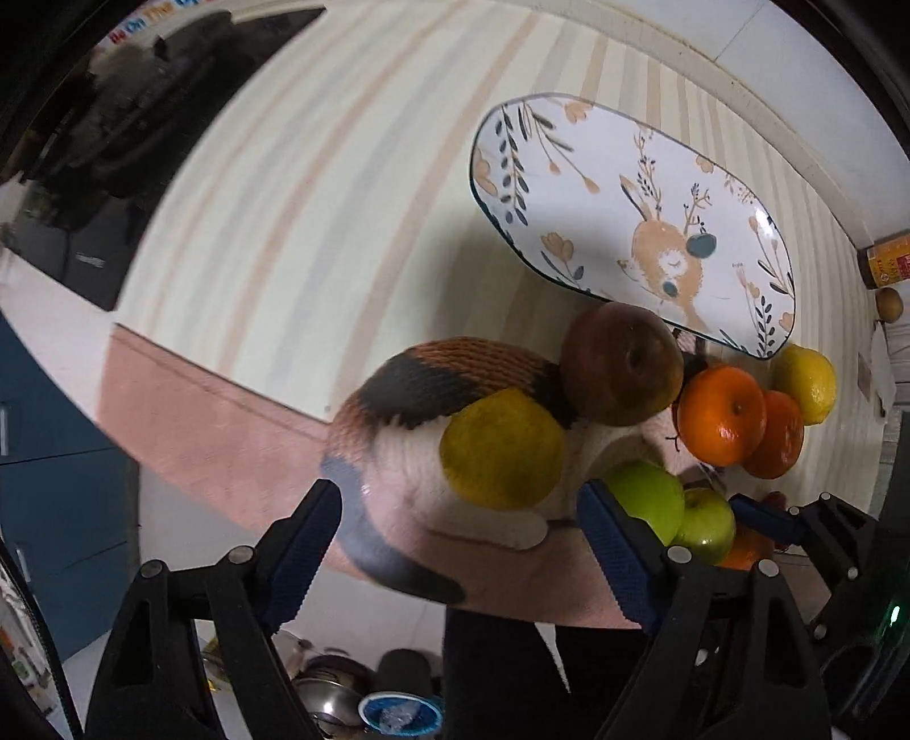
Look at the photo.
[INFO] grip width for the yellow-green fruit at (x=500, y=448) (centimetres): 5
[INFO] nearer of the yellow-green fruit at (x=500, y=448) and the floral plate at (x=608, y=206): yellow-green fruit
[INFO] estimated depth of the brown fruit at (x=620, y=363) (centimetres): 14
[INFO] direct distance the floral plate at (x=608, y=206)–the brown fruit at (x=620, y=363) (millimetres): 122
